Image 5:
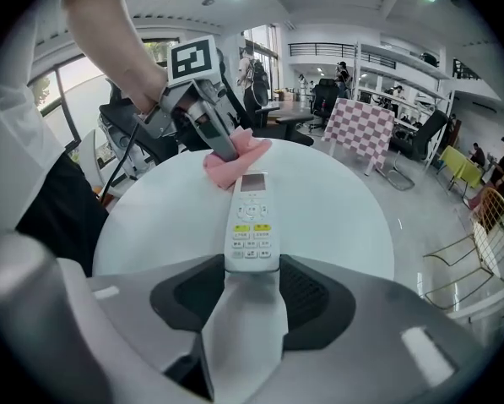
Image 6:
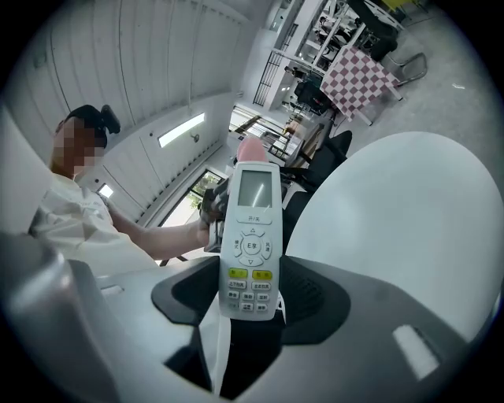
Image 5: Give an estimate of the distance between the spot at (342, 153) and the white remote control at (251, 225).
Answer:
Roughly 206.9 centimetres.
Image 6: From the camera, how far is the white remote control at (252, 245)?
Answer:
Roughly 9.0 centimetres.
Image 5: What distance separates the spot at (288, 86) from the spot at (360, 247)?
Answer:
Roughly 597.9 centimetres.
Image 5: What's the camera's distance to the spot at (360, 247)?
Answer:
Roughly 11.8 centimetres.
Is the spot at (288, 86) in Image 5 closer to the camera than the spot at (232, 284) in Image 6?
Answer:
No.
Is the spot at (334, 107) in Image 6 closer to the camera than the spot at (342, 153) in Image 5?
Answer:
No.
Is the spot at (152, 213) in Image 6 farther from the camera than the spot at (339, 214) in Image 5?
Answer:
Yes.
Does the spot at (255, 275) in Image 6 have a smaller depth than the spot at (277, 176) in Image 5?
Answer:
Yes.
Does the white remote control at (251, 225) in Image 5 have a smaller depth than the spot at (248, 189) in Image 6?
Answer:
No.
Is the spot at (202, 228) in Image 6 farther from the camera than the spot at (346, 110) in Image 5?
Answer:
No.
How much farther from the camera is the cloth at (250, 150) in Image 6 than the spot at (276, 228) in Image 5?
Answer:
3.8 centimetres.
